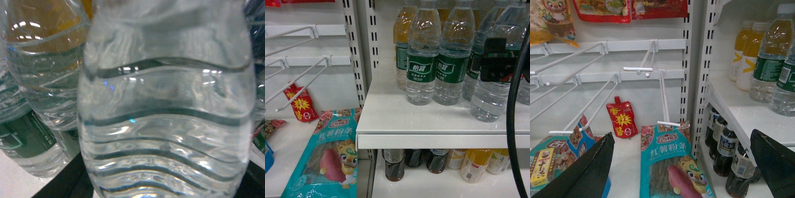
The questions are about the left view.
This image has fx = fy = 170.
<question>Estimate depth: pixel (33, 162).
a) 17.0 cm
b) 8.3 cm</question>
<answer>a) 17.0 cm</answer>
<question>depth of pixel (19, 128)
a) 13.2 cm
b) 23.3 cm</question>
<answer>a) 13.2 cm</answer>
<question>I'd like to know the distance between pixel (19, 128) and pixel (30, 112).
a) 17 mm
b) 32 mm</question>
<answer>a) 17 mm</answer>
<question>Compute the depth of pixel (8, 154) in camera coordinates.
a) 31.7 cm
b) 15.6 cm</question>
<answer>b) 15.6 cm</answer>
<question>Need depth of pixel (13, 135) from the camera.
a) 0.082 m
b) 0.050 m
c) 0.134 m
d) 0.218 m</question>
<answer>c) 0.134 m</answer>
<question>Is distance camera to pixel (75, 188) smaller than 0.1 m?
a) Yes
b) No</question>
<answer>a) Yes</answer>
